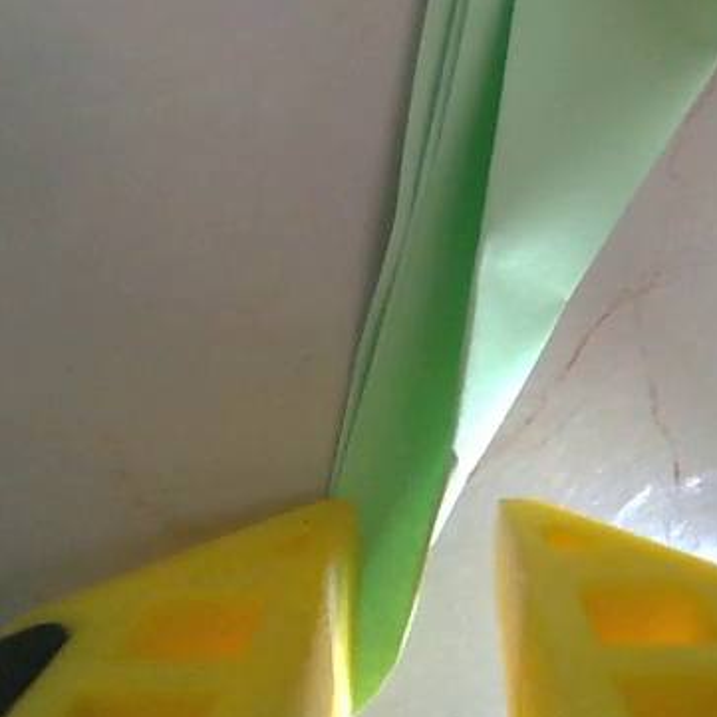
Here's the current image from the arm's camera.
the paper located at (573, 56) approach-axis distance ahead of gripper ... 3.4 cm.
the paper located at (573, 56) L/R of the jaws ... Right.
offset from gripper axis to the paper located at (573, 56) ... 1.9 cm to the right, 5.0 cm up.
